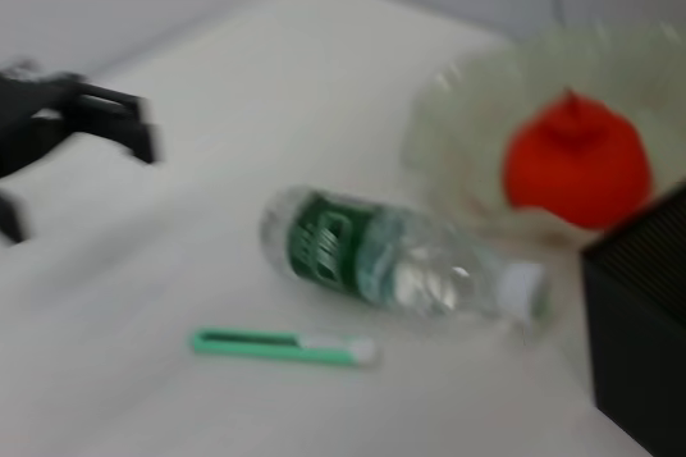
- grip width for the bottle @ [388, 256]: 57 mm.
- the bottle @ [388, 256] end-to-end length: 180 mm.
